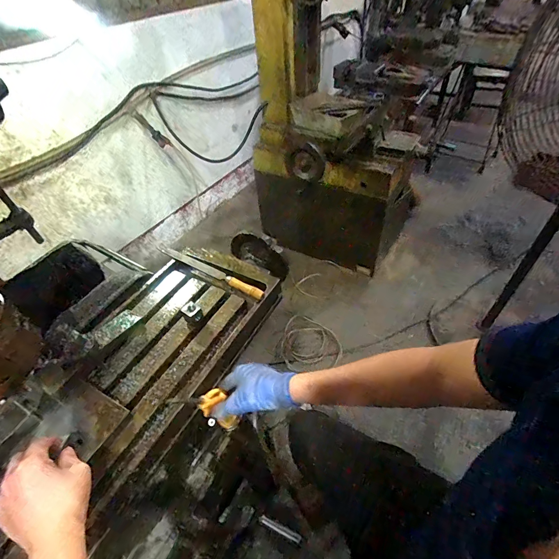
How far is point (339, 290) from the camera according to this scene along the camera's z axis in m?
1.850

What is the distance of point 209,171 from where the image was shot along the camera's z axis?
222.5cm

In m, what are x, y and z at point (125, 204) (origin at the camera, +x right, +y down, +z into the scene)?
(-0.838, -0.410, 1.789)

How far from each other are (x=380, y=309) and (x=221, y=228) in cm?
127.0

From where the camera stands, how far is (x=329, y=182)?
4.993 ft

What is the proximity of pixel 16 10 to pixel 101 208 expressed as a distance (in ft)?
2.641

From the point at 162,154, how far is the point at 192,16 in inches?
27.21

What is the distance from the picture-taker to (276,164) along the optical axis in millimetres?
1678

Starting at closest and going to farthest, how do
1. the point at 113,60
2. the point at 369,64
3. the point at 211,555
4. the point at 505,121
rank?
the point at 211,555
the point at 505,121
the point at 369,64
the point at 113,60

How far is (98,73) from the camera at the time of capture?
149.0 cm

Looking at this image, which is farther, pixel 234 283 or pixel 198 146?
pixel 198 146

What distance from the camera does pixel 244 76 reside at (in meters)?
2.212

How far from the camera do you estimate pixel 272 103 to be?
155.0 centimetres

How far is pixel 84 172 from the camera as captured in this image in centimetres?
154.2

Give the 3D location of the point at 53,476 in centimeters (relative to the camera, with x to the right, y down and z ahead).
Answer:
(-22.6, 19.7, 32.9)

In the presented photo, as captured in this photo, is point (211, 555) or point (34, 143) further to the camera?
point (34, 143)

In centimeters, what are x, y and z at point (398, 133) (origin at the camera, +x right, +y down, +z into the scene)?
(51.5, -63.3, 142.6)

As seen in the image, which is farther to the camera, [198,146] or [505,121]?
[198,146]

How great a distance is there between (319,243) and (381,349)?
0.839 meters

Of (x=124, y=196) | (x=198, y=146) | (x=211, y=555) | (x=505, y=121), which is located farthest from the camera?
(x=198, y=146)

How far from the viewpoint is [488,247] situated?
1.857 m

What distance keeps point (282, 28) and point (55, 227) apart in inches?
52.01

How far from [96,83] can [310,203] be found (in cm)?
117.5
